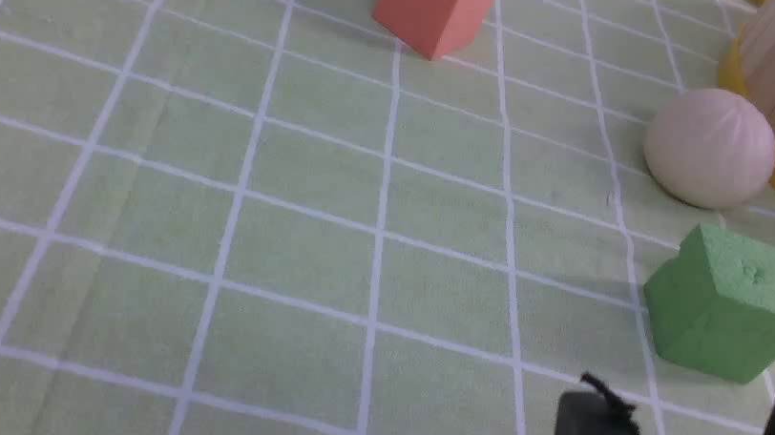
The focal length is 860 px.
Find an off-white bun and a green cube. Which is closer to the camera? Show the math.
Off-white bun: pixel (708, 148), depth ≈ 33.9 cm
Green cube: pixel (728, 302), depth ≈ 26.6 cm
Comparison: 26.6 < 33.9
Closer: green cube
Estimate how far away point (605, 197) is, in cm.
33.7
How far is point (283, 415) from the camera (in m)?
0.224
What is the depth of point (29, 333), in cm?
21.6
